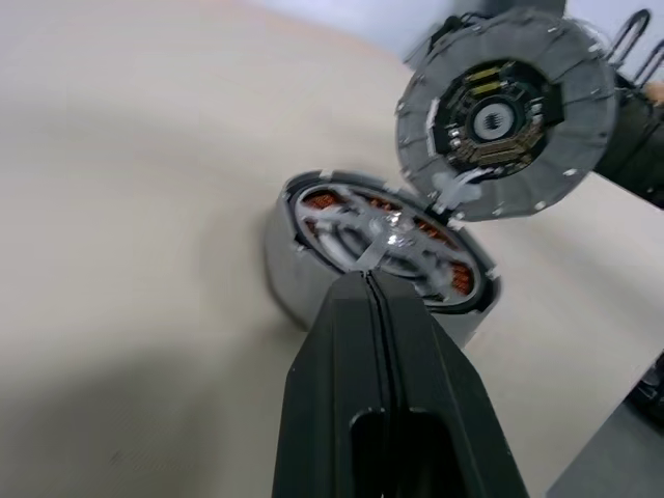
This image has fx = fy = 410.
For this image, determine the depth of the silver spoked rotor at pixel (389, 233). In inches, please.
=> From the lens, the silver spoked rotor at pixel (389, 233) is about 6.5 inches away.
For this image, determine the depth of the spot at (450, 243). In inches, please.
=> From the lens, the spot at (450, 243) is about 6.8 inches away.
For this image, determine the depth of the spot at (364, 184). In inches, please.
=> From the lens, the spot at (364, 184) is about 7.5 inches away.
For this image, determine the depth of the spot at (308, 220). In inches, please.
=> From the lens, the spot at (308, 220) is about 5.9 inches away.
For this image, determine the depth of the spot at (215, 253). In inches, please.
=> From the lens, the spot at (215, 253) is about 6.2 inches away.
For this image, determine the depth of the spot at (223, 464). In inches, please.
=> From the lens, the spot at (223, 464) is about 3.9 inches away.
